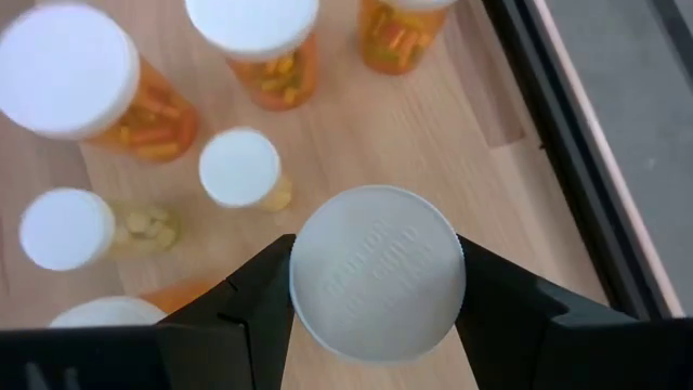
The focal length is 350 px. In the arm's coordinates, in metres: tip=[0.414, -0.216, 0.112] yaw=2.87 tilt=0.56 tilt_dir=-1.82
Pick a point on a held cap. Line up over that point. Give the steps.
Held cap: at (378, 274)
Spot straight below the gripper: (380, 253)
Offset right in the image ≈ -0.003 m
Offset up in the image ≈ -0.006 m
Image right, in the arm's axes = (cos(yaw), sin(yaw)) = (cos(2.87), sin(2.87)) = (-0.963, 0.268)
Image up, in the arm's axes = (-sin(yaw), cos(yaw)) = (-0.268, -0.963)
Move = offset right × image right + offset up × image up = -0.003 × (-0.963, 0.268) + (-0.006) × (-0.268, -0.963) = (0.004, 0.005) m
Target = tip + move = (0.414, -0.216) + (0.004, 0.005) = (0.418, -0.211) m
Length of the move = √(0.004² + 0.005²) = 0.006 m
Lined up to begin with (within 0.02 m)? 0.006 < 0.02, so yes
